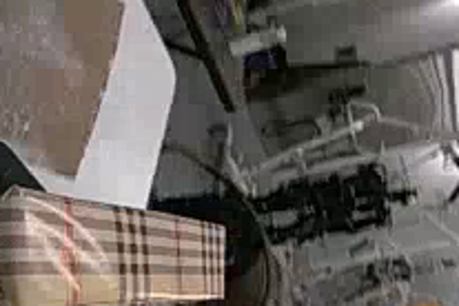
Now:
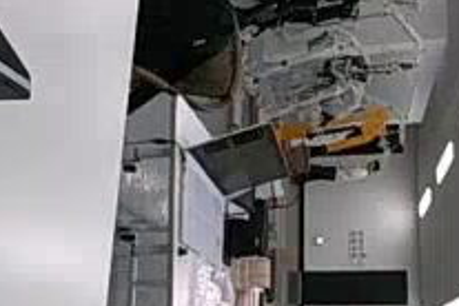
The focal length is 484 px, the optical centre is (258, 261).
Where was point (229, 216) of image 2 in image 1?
out of view
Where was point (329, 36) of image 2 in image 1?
[369, 243]
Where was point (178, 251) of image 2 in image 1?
out of view
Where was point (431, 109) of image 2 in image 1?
out of view
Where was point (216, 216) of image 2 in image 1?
out of view
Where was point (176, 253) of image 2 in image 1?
out of view
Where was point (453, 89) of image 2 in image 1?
out of view
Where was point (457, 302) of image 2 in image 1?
out of view
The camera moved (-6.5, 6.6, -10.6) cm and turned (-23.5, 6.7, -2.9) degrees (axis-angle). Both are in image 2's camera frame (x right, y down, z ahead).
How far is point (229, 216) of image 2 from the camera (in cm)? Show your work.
Match in image 1: out of view, so can't triangulate
Depth ≈ 160.1 cm
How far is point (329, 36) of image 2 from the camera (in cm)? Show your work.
Match in image 1: (369, 243)
Lens distortion: small
Corrected for the turn = (369, 243) rotated by (23.5, -6.7, 2.9) degrees = (325, 36)
Parallax in x = 325 − 329 = -4 px, too small to triangulate
Depth ≈ 497.2 cm
